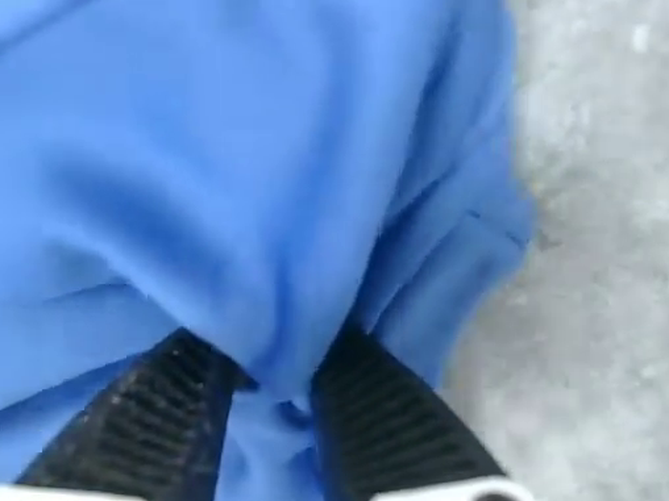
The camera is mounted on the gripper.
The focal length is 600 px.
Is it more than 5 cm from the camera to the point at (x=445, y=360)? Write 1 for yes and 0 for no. 1
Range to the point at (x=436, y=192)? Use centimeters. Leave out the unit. 10.0
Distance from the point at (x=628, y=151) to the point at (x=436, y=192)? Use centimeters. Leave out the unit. 3.1
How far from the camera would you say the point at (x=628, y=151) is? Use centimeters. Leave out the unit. 9.8
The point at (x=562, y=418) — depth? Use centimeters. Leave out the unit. 13.3
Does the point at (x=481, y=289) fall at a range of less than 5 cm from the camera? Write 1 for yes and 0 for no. 0
